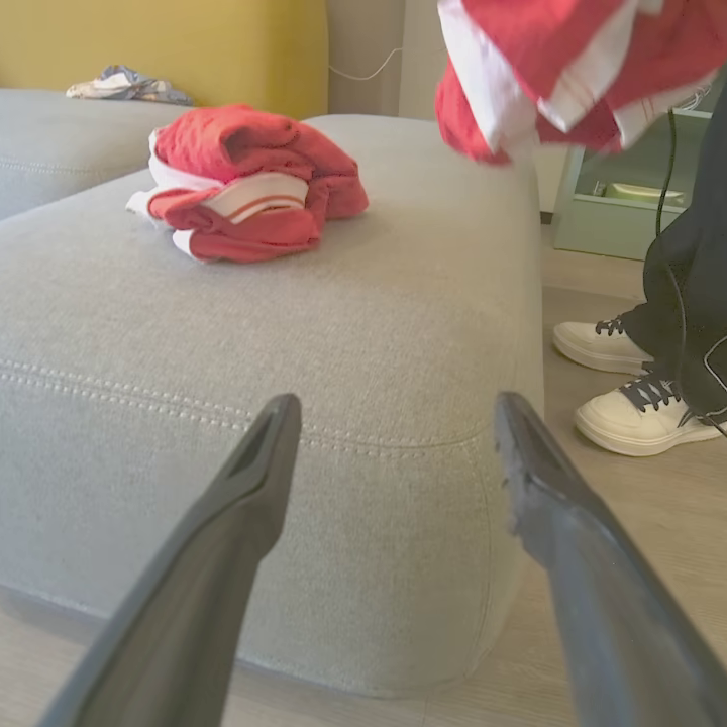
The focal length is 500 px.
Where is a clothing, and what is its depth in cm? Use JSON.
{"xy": [255, 178], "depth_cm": 35.2}
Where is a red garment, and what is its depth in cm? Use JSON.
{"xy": [601, 62], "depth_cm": 21.2}
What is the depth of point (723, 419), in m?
0.780
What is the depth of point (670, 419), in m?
0.787
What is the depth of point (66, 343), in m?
0.312
